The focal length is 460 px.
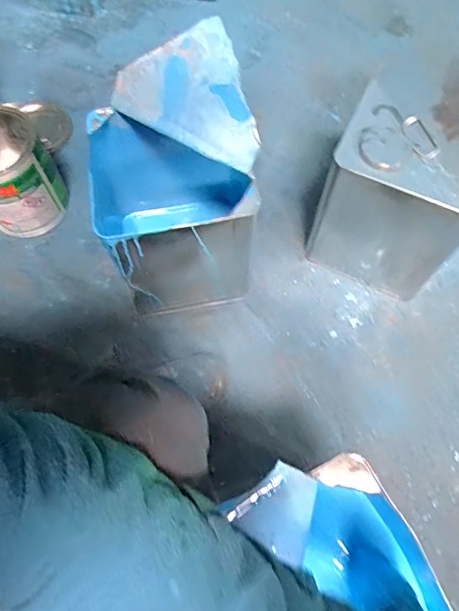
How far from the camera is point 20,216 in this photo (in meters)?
0.90

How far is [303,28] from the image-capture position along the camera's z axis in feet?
3.92

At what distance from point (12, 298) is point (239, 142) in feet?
1.80

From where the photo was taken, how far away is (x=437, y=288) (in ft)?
2.97

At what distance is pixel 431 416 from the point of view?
0.81 metres

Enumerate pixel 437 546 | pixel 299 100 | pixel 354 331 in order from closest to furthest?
pixel 437 546 → pixel 354 331 → pixel 299 100

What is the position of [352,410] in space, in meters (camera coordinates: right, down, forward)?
(0.219, 0.186, 0.833)

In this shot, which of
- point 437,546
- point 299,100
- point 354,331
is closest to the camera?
point 437,546

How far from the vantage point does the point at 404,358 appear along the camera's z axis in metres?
0.85

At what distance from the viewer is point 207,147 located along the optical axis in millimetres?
663

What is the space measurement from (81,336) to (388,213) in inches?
24.37

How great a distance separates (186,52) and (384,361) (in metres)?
0.62

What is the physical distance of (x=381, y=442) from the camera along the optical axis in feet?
2.65

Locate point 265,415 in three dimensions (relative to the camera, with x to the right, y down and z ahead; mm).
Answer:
(65, 197, 846)

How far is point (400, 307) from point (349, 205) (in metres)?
0.22

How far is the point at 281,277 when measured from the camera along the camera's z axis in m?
0.90

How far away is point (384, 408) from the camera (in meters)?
0.82

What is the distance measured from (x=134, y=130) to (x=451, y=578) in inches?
33.62

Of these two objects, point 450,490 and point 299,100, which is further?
point 299,100

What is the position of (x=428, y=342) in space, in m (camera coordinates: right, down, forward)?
(0.372, 0.067, 0.866)

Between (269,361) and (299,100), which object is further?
(299,100)

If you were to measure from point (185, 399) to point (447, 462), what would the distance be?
1.517ft

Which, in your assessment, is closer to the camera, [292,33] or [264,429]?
[264,429]
